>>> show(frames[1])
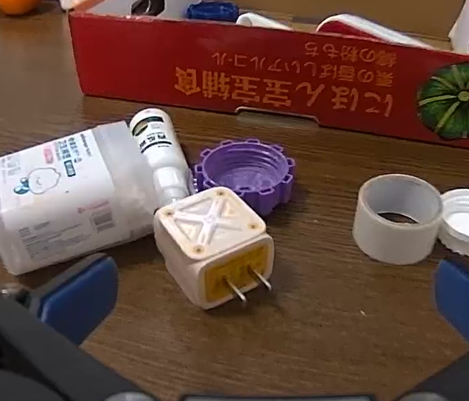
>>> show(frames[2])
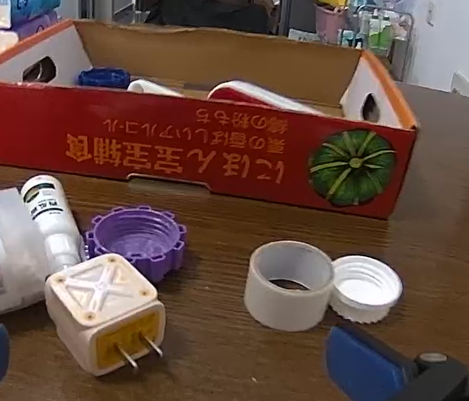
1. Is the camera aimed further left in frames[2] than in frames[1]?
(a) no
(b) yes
(a)
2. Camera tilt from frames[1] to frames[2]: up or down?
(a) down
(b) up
(b)
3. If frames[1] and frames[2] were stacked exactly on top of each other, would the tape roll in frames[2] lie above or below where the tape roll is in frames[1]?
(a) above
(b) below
(b)
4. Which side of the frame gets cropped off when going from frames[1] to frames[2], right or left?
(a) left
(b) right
(a)
